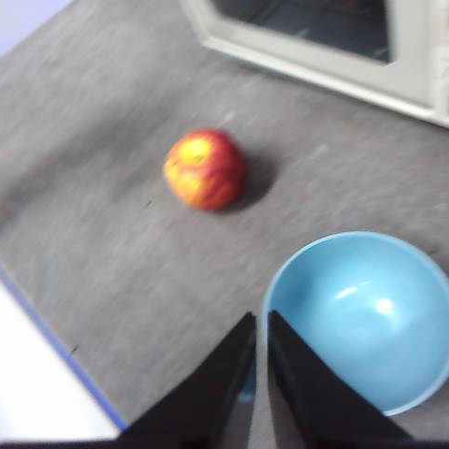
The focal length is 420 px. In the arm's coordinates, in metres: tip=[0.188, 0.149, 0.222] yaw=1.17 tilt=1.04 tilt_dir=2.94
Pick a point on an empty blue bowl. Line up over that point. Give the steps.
Empty blue bowl: pixel (365, 318)
Spot straight below the gripper: (353, 442)
Error right in the picture ≈ 0.019 m
Error up in the picture ≈ 0.081 m
Picture right, in the arm's axes = (cos(yaw), sin(yaw)) = (cos(1.17), sin(1.17)) = (0.390, 0.921)
Picture up, in the arm's axes = (-sin(yaw), cos(yaw)) = (-0.921, 0.390)
Move = error right × picture right + error up × picture up = 0.019 × (0.390, 0.921) + 0.081 × (-0.921, 0.390) = (-0.067, 0.049) m
Target = tip + move = (0.188, 0.149) + (-0.067, 0.049) = (0.121, 0.198) m
Length of the move = √((-0.067)² + 0.049²) = 0.083 m
Lined up before the move (within 0.02 m)? 0.083 ≥ 0.02, so no
